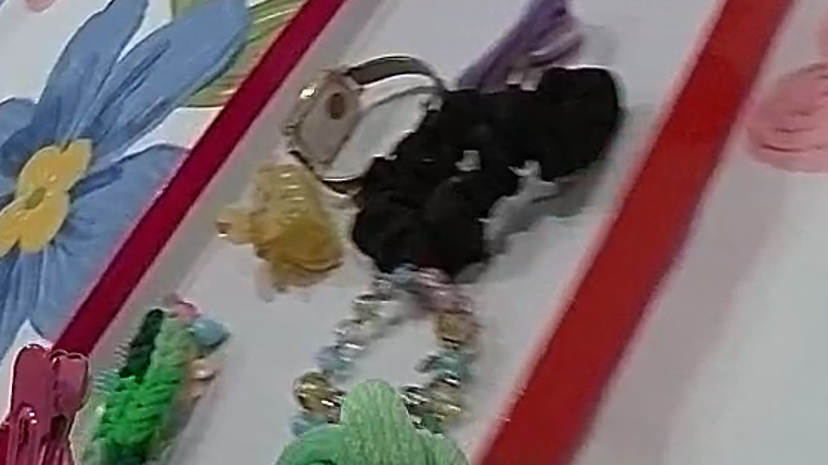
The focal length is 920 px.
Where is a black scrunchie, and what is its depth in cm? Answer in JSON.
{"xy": [429, 195], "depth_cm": 27.3}
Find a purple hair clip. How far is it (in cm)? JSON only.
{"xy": [544, 33], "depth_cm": 28.5}
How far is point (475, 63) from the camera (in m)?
0.289
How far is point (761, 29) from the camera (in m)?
0.231
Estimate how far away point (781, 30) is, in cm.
23.8
